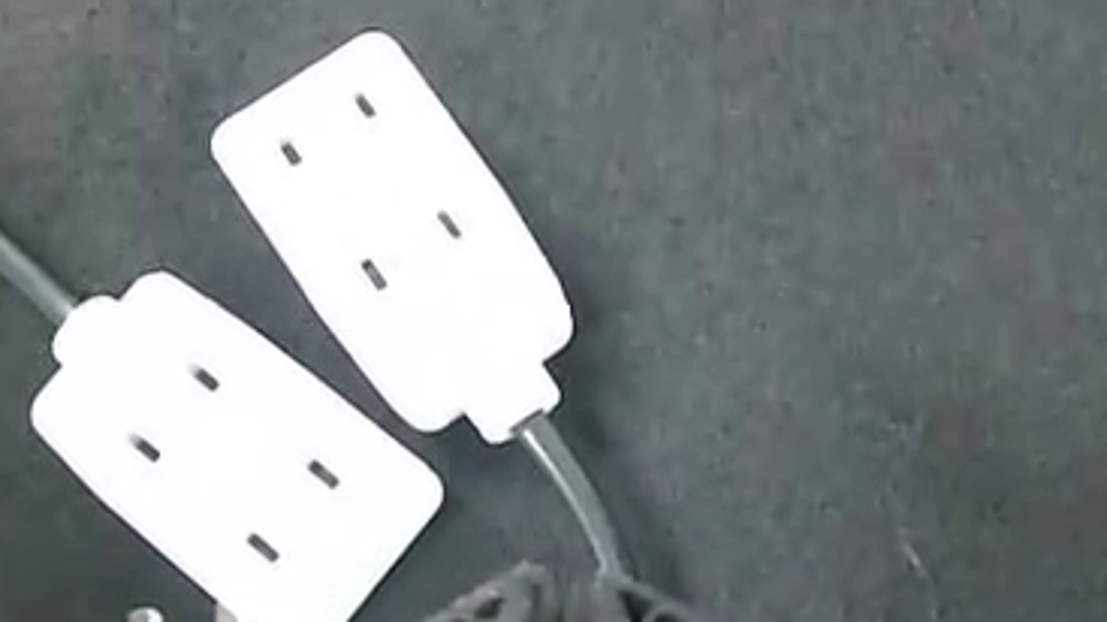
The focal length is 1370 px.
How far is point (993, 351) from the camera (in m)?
0.189
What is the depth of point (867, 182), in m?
0.195
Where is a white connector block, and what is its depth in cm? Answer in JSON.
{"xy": [351, 164], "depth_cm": 18.1}
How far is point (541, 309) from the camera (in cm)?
17.9
